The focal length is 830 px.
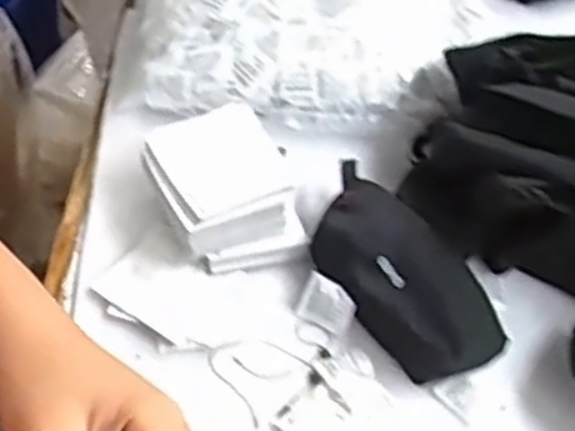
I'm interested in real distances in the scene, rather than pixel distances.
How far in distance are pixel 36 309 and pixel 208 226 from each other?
361 mm

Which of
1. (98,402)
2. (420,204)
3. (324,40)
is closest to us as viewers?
(98,402)

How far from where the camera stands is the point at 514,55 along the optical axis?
798 mm

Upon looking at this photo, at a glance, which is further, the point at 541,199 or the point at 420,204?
the point at 420,204

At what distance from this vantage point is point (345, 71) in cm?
85.0

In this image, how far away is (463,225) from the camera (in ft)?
2.440

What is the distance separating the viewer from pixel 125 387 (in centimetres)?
30.7

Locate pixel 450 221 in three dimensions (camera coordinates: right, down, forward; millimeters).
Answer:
(138, 5, 743)

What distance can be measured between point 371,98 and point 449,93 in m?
0.077

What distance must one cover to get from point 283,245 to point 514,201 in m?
0.191

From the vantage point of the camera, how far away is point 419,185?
72.8 cm

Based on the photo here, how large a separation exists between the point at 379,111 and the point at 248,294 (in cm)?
25.4

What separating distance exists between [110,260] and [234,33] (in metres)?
0.263

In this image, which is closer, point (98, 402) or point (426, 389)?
point (98, 402)

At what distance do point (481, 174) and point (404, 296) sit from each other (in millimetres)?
115

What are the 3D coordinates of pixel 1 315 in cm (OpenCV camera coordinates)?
(-11.2, 3.9, 31.5)

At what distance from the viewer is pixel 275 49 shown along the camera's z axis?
80.8cm

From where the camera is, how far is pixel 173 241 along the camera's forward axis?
72.0 centimetres

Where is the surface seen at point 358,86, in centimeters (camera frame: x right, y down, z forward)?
(6.9, -12.8, 84.5)

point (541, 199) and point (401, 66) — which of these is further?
point (401, 66)

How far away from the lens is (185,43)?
814 mm

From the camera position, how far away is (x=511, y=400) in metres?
0.692

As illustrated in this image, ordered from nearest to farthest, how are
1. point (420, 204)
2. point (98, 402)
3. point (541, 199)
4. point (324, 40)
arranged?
point (98, 402)
point (541, 199)
point (420, 204)
point (324, 40)
